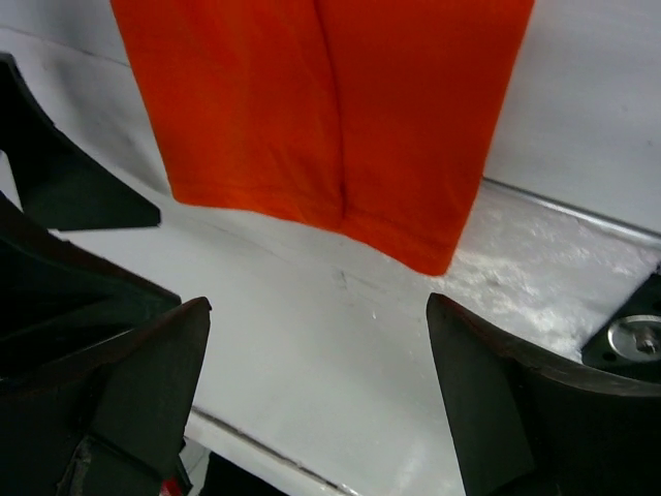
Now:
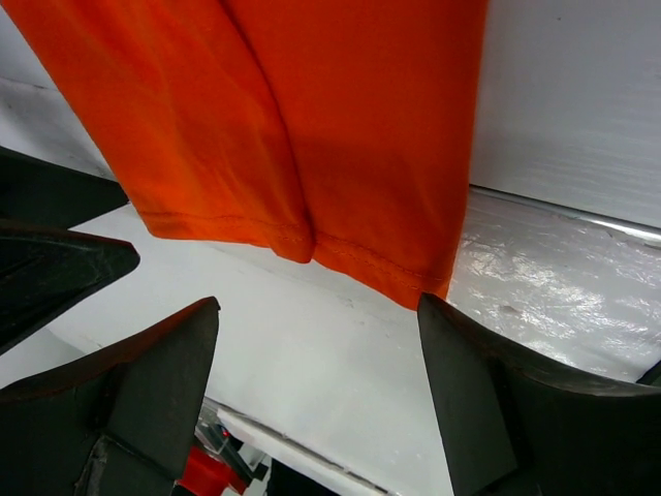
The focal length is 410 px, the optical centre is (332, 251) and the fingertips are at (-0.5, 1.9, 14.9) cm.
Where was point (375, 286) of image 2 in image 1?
[391, 254]
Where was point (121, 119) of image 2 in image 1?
[181, 90]
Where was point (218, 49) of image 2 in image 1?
[302, 39]
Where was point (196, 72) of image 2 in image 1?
[277, 58]
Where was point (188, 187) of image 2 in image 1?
[233, 159]
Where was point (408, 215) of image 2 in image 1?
[431, 195]
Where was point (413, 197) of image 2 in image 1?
[438, 182]
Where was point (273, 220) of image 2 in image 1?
[311, 192]
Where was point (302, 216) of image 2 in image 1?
[339, 191]
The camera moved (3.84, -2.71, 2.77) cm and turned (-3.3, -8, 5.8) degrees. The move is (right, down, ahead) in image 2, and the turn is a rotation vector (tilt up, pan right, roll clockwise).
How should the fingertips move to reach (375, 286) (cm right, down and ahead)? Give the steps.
Same point in image 1: (391, 254)
Lens distortion: small
Without the rotation = (391, 254) rotated by (3.3, 8, -5.8) degrees = (450, 221)
Disparity in x = 450 − 375 = 75 px
Pixels from centre = 450 − 332 = 118 px
Depth = (focal length × move right − pixels from centre × move ahead) / disparity = (410 × 3.84 − 118 × 2.77) / 75 = (1574.4 − 326.86) / 75 = 1247.54 / 75 = 16.6 cm
Right of the camera = (x − centre x) × depth / focal length = (375 − 332) × 16.6 / 410 = 1.7 cm
Down from the camera = (y − centre y) × depth / focal length = (286 − 251) × 16.6 / 410 = 1.4 cm
Offset = (right, down, depth) − fingertips = (1.7, 1.4, 16.6) − (-0.5, 1.9, 14.9) = (2.2, -0.5, 1.7) cm
Would the fingertips close on that exact spot? maybe
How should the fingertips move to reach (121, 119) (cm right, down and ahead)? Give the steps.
Same point in image 1: (181, 90)
Lens distortion: small
Without the rotation = (181, 90) rotated by (3.3, 8, -5.8) degrees = (224, 83)
Disparity in x = 224 − 121 = 103 px
Pixels from centre = 224 − 332 = -108 px
Depth = (focal length × move right − pixels from centre × move ahead) / disparity = (410 × 3.84 − (-108) × 2.77) / 103 = (1574.4 − (-299.16)) / 103 = 1873.56 / 103 = 18.2 cm
Right of the camera = (x − centre x) × depth / focal length = (121 − 332) × 18.2 / 410 = -9.4 cm
Down from the camera = (y − centre y) × depth / focal length = (119 − 251) × 18.2 / 410 = -5.9 cm
Offset = (right, down, depth) − fingertips = (-9.4, -5.9, 18.2) − (-0.5, 1.9, 14.9) = (-8.9, -7.8, 3.3) cm
Would the fingertips close on that exact spot? no
